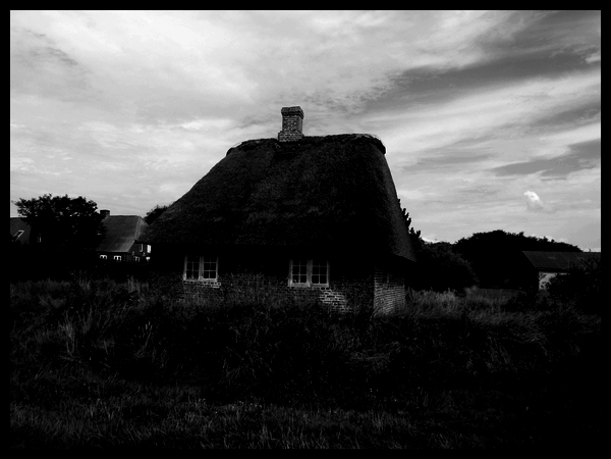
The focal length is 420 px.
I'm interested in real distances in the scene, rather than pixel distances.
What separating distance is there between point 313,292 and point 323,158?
5096mm

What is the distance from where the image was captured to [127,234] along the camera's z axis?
44844 millimetres

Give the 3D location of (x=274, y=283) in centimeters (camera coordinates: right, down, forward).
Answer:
(-97, 167, 1305)

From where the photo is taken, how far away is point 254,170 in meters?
15.4

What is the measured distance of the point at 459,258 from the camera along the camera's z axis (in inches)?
822

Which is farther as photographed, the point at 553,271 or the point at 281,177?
the point at 553,271

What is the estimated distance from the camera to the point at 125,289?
33.0ft

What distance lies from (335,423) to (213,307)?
13.7 ft

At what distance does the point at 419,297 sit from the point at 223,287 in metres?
7.20

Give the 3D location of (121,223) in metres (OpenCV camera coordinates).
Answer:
(-20.26, -0.62, 46.00)

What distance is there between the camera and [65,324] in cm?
814

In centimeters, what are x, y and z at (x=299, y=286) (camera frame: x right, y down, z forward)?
(-17, 174, 1284)

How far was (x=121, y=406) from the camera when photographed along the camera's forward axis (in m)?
5.80

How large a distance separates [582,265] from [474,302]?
4.27 metres

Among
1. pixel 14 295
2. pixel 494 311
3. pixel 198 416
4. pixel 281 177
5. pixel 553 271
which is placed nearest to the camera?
pixel 198 416

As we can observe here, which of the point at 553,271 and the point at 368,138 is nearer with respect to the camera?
the point at 368,138

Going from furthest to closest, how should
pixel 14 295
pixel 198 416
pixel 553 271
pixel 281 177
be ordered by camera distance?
pixel 553 271
pixel 281 177
pixel 14 295
pixel 198 416

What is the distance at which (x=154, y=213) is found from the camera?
54344mm

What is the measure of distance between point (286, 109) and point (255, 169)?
10.4ft

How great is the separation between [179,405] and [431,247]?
17.4 m

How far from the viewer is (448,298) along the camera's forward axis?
14445mm

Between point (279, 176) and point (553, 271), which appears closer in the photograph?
point (279, 176)

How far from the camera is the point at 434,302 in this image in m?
13.4
